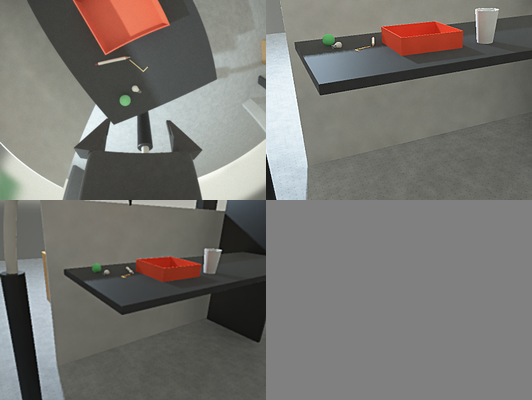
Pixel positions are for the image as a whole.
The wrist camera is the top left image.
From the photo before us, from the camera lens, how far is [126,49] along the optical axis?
0.37 meters

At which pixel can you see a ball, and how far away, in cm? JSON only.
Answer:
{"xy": [125, 100], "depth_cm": 43.4}

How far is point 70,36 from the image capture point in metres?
0.34

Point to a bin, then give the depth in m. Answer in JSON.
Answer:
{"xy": [121, 20], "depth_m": 0.313}

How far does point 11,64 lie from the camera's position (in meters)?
0.34

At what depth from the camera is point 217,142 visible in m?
1.87

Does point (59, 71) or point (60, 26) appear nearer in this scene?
point (60, 26)

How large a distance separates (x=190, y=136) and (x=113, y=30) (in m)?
1.90

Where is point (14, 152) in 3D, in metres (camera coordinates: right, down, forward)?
(-0.459, 0.202, 0.251)

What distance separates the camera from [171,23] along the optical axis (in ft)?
1.03

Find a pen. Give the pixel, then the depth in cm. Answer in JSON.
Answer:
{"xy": [111, 60], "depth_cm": 38.3}

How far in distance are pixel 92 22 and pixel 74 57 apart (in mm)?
147

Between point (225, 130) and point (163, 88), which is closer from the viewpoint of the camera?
point (163, 88)

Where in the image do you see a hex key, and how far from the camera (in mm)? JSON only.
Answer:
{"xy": [138, 67], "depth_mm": 402}

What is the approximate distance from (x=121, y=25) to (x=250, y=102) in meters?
2.19

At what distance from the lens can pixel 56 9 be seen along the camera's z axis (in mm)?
273

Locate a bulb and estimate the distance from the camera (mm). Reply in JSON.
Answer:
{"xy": [136, 89], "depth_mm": 428}

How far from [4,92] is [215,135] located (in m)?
2.65

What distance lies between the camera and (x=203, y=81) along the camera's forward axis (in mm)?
423

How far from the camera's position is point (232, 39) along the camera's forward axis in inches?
34.42

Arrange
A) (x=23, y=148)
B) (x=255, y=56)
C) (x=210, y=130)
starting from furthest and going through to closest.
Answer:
(x=210, y=130)
(x=255, y=56)
(x=23, y=148)

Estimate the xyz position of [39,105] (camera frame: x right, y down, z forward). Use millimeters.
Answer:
(-474, 26, 457)
